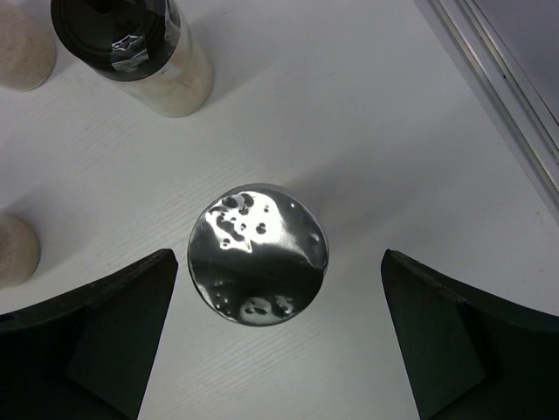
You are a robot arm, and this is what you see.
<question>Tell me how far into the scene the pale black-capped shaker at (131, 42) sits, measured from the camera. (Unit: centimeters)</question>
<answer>It's 17.5 centimeters away.</answer>
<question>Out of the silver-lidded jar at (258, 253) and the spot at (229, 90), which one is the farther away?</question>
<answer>The spot at (229, 90) is deeper.</answer>
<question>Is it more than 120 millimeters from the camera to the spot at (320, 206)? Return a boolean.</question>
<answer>True</answer>
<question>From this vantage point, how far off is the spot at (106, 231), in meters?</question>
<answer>0.289 meters, roughly.</answer>
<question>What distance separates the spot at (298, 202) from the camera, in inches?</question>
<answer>Maybe 5.3 inches.</answer>
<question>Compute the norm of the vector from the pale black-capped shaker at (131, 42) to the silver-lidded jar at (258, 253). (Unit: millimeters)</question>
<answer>It's about 130 millimeters.</answer>
